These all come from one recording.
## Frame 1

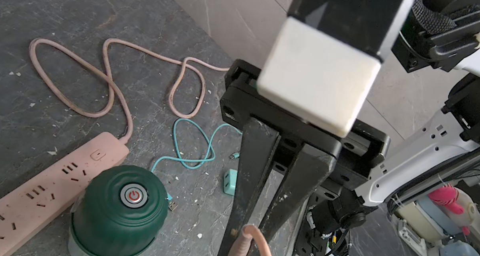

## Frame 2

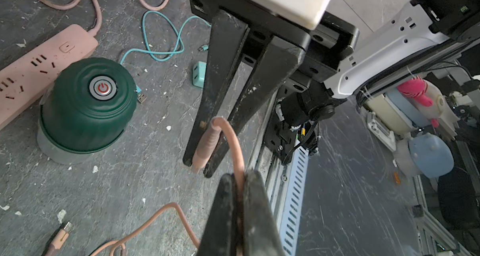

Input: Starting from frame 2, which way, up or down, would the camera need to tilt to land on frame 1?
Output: up
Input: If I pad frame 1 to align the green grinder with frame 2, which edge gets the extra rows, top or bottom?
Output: bottom
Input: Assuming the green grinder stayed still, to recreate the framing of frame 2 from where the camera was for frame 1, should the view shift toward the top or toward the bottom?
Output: toward the bottom
